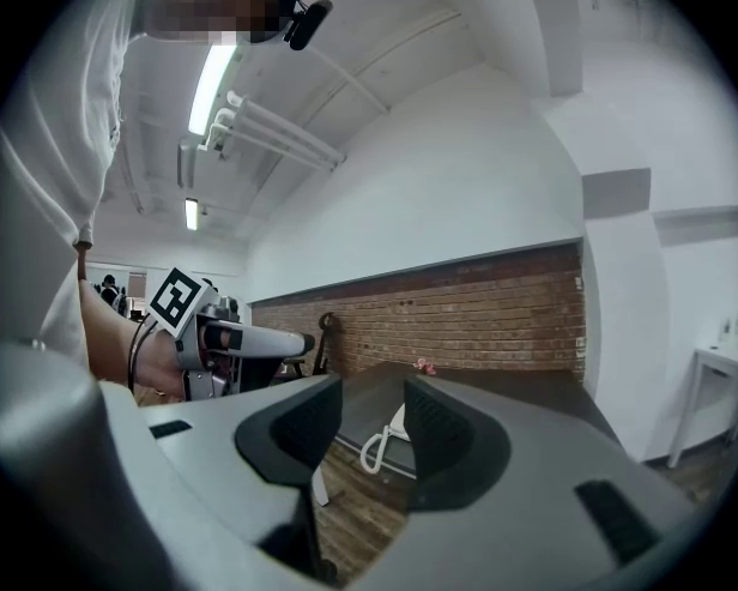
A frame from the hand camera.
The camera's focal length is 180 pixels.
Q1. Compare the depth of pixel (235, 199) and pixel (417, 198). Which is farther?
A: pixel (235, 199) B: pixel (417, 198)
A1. A

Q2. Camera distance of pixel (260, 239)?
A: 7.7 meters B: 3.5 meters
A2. B

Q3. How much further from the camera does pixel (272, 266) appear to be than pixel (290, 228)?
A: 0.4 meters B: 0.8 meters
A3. A

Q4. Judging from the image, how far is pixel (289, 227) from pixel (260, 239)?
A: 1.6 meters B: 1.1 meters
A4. A

